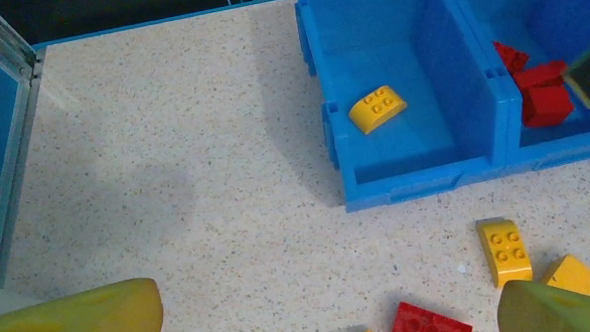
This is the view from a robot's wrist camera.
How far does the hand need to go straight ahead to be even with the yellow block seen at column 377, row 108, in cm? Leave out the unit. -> 35.2
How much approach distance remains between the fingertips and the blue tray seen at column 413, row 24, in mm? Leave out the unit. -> 436
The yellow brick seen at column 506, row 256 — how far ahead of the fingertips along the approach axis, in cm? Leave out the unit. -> 21.3
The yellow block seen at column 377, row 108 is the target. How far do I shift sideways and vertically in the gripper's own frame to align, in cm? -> right 5.4, down 7.8
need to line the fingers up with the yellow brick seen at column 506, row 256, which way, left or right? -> right
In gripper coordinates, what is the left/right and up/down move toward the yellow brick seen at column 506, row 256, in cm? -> right 16.5, down 17.1
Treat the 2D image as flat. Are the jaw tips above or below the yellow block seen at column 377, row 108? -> below
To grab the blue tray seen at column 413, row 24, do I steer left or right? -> right
